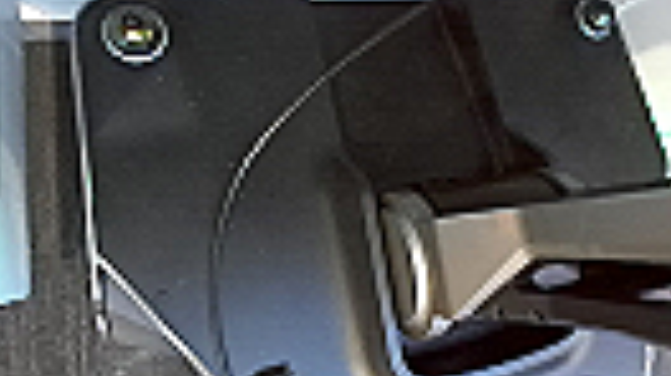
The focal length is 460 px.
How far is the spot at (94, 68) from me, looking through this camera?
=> ~0.398 m.
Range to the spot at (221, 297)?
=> ~0.378 m.
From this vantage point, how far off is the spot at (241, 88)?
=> ~0.432 m.
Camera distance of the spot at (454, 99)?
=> ~0.532 m.
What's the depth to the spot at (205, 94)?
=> ~0.420 m.
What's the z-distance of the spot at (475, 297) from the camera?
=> ~0.296 m.
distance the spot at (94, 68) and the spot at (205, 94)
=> ~0.094 m.
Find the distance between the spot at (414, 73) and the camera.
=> ~0.530 m.
